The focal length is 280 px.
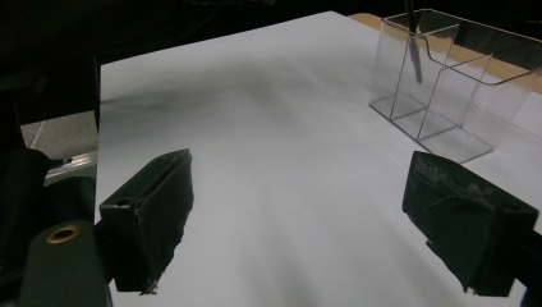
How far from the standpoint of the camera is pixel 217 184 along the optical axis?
26.8 cm

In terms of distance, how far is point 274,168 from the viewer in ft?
0.910

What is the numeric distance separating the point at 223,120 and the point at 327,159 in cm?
14.3

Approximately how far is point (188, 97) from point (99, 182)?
16.6 centimetres

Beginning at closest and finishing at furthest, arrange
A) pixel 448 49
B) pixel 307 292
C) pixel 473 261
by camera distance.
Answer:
pixel 473 261
pixel 307 292
pixel 448 49

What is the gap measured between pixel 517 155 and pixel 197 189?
30.4 cm

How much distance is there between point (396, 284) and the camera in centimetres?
18.5

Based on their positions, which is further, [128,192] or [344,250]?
[344,250]

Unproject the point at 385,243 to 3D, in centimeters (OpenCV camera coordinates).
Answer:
(8.6, 6.8, 20.8)

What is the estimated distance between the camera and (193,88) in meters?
0.416

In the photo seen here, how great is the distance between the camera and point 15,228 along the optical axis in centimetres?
21.0

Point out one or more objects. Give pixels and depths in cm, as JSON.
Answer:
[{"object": "brush", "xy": [414, 59], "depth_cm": 25.2}]

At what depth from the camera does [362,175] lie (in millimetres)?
259

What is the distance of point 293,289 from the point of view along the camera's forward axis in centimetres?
19.0

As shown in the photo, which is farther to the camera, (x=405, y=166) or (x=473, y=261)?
(x=405, y=166)

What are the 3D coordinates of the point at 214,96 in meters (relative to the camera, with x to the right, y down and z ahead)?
(-0.080, -0.080, 0.393)

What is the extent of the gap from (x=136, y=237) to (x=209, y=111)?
1.024 ft

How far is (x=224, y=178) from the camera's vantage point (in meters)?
0.274
